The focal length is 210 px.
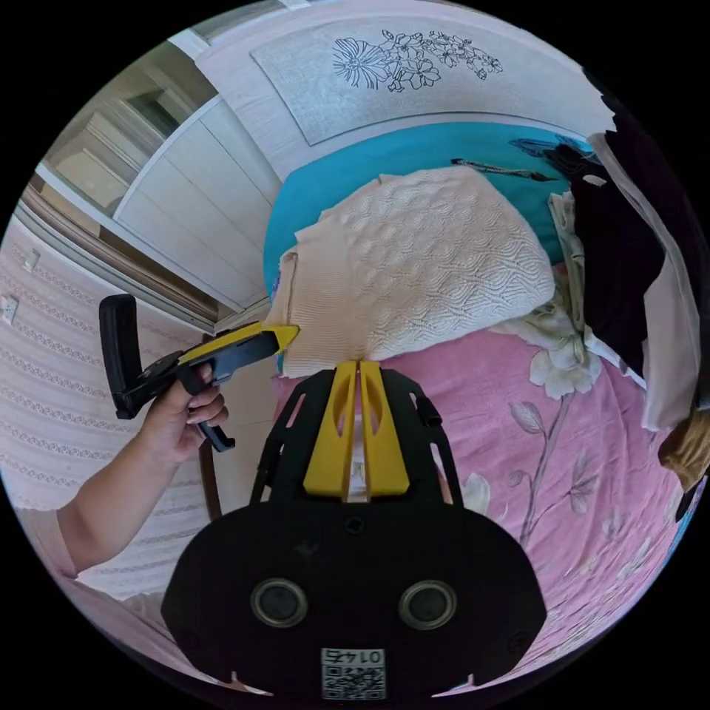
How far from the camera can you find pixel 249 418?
1.038 metres

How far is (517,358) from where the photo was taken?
0.160 metres

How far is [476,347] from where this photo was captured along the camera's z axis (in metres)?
0.175

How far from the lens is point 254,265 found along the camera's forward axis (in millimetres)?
930

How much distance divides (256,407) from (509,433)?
3.698 feet

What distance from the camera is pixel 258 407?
3.375 ft

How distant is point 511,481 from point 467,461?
0.160 feet

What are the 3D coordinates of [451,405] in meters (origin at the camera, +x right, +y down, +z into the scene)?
(0.082, 0.036, 0.168)

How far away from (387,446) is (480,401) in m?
0.132

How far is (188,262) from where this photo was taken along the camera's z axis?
0.763 m

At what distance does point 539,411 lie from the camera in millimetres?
142

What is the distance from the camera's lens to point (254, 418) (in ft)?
3.363

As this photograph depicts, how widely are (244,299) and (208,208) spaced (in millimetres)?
630

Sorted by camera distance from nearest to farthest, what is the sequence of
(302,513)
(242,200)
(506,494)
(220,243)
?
(302,513), (506,494), (242,200), (220,243)

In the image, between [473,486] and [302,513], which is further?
[473,486]

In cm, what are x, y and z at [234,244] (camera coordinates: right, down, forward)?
(-56.9, -55.3, 77.9)

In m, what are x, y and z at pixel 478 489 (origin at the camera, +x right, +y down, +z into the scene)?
(0.105, 0.108, 0.143)

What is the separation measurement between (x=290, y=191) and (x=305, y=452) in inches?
19.69

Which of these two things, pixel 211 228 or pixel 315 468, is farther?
pixel 211 228

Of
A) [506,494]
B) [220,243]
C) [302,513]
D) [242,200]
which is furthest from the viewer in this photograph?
[220,243]

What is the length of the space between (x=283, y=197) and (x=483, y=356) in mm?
477

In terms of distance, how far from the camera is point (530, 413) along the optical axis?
0.474 feet
